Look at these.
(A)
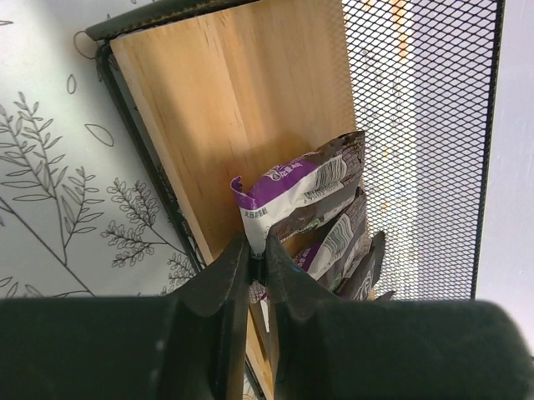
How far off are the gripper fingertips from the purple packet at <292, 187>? Around 1.2 in, I'd say.
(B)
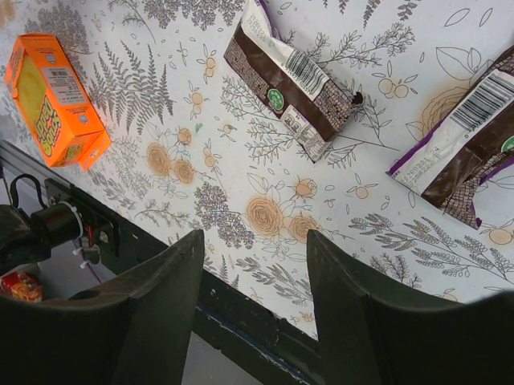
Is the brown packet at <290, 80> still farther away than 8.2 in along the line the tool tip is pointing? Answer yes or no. no
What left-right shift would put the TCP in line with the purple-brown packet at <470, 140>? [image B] Should be 4.6 in right.
